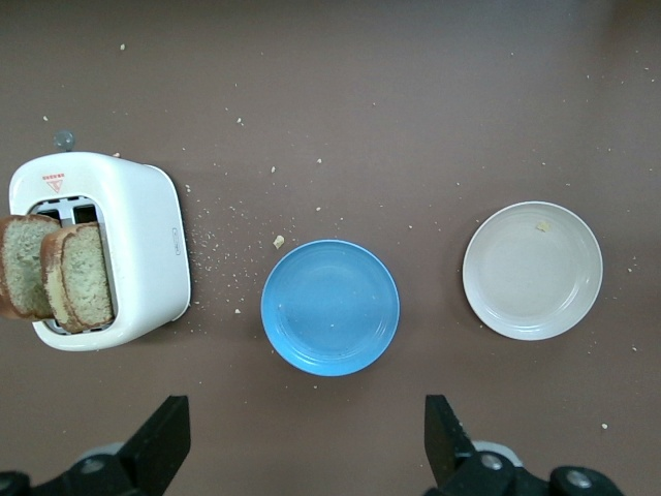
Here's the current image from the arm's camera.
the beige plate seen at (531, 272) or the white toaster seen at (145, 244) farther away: The beige plate.
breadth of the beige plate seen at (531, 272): 20 cm.
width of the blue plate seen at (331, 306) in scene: 20 cm.
